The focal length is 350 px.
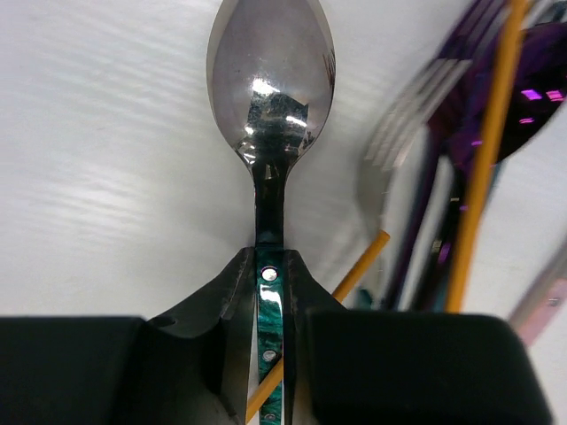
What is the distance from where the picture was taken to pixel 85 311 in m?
0.153

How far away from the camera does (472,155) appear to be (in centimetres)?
12.6

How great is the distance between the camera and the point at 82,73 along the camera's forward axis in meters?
0.115

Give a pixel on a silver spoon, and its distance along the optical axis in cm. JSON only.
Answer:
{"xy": [270, 88], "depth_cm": 11.0}

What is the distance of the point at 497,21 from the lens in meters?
0.110

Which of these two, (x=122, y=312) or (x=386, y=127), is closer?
(x=386, y=127)

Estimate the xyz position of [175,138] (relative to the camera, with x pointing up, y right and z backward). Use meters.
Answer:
(0.029, -0.038, -0.127)

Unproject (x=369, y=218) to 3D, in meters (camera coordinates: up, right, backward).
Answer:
(0.000, 0.038, -0.146)

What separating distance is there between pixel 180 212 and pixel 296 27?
8.0 cm

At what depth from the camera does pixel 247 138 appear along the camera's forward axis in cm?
11.6

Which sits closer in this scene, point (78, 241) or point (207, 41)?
point (207, 41)

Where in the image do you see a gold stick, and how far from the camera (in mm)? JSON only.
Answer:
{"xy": [483, 159], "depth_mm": 120}

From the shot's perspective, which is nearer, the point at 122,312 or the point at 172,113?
the point at 172,113

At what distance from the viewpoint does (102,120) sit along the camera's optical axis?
0.122 m

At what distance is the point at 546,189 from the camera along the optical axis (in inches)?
5.89

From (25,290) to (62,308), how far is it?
0.016m

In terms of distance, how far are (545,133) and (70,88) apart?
181 millimetres

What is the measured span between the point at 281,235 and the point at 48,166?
9.0 cm

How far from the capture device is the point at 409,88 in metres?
0.126
